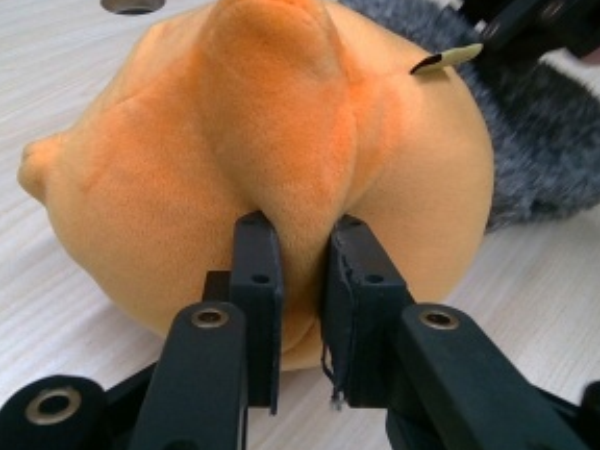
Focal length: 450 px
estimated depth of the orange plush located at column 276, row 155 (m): 0.09
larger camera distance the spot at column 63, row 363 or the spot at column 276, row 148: spot at column 63, row 363
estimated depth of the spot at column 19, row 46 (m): 0.28
